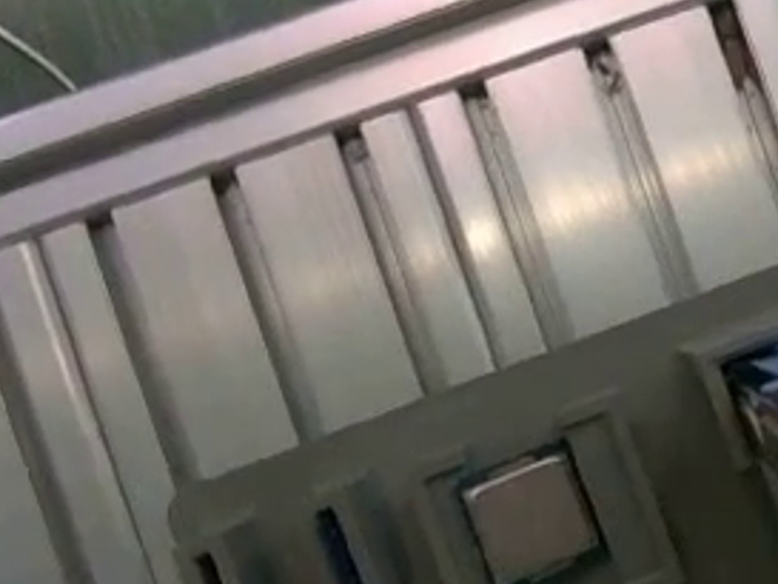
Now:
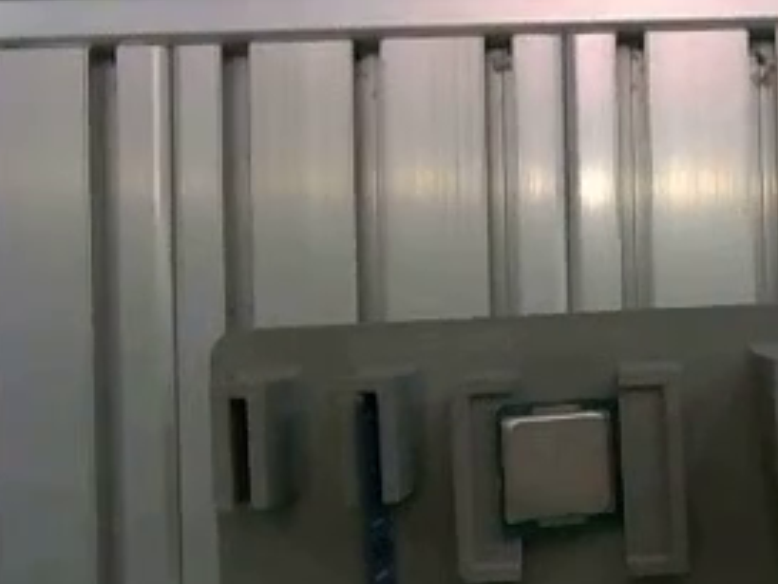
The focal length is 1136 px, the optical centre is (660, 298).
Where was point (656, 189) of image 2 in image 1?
[542, 223]
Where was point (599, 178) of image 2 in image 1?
[485, 230]
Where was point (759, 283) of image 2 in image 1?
[669, 283]
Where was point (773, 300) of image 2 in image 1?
[686, 296]
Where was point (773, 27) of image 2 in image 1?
[604, 36]
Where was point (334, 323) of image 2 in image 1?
[276, 452]
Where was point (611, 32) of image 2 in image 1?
[452, 90]
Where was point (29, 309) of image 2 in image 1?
out of view
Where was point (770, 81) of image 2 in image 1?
[619, 87]
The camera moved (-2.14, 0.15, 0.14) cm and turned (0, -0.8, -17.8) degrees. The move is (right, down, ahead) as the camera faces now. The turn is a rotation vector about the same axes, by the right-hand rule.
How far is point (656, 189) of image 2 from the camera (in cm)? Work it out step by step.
Match in image 1: (542, 223)
Lens distortion: small
Corrected for the turn = (542, 223) rotated by (0, 0.8, 17.8) degrees = (586, 193)
Disparity in x = 586 - 656 = -70 px
Pixels from centre = 586 - 660 = -74 px
Depth = (focal length × move right - pixels from centre × move ahead) / disparity = (1136 × (-2.14) - (-74) × 0.14) / (-70) = (-2431.04 - (-10.36)) / (-70) = -2420.68 / (-70) = 34.6 cm
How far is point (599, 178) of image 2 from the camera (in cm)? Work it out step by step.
Match in image 1: (485, 230)
Lens distortion: small
Corrected for the turn = (485, 230) rotated by (0, 0.8, 17.8) degrees = (530, 182)
Disparity in x = 530 - 599 = -69 px
Pixels from centre = 530 - 660 = -130 px
Depth = (focal length × move right - pixels from centre × move ahead) / disparity = (1136 × (-2.14) - (-130) × 0.14) / (-69) = (-2431.04 - (-18.2)) / (-69) = -2412.84 / (-69) = 35.0 cm
